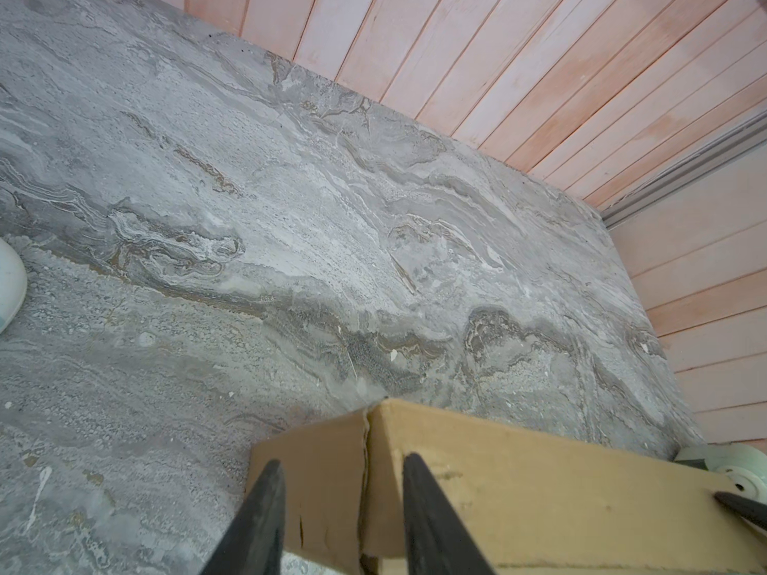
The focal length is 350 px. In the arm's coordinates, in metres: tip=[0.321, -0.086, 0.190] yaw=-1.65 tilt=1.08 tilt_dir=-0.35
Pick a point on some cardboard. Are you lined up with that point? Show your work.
Cardboard: pixel (565, 507)
Where the gripper would land if lowered straight down: (218, 497)
Gap right in the image ≈ 0.104 m
Gap up in the image ≈ -0.008 m
Image right, in the arm's axes = (cos(yaw), sin(yaw)) = (cos(-1.65), sin(-1.65)) = (-0.079, -0.997)
Image up, in the arm's axes = (-sin(yaw), cos(yaw)) = (0.997, -0.079)
Move = gap right × image right + gap up × image up = 0.104 × (-0.079, -0.997) + (-0.008) × (0.997, -0.079) = (-0.016, -0.103) m
Target = tip + move = (0.321, -0.086) + (-0.016, -0.103) = (0.305, -0.189) m
Length of the move = √((-0.016)² + (-0.103)²) = 0.104 m
Lined up (within 0.02 m)? 0.104 ≥ 0.02, so no
